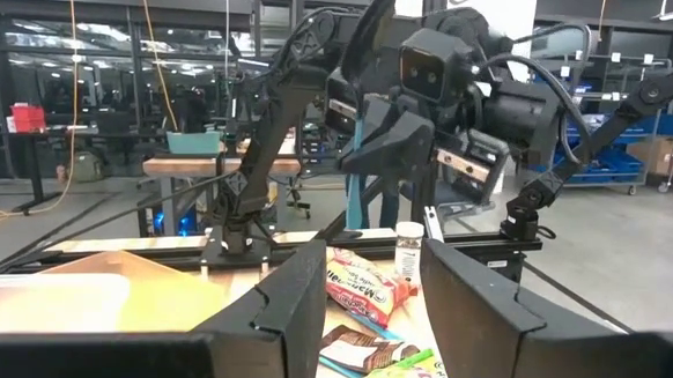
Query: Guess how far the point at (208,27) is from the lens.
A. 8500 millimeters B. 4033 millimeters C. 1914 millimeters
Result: B.
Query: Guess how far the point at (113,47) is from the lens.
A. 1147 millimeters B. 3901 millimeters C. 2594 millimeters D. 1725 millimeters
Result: B.
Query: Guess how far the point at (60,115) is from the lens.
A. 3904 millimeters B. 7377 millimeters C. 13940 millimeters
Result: A.
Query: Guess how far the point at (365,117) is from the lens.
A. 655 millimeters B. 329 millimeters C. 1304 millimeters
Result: B.
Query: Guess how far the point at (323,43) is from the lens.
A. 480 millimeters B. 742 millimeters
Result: A.
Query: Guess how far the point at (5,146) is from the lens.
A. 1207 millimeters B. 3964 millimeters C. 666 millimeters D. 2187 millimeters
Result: B.
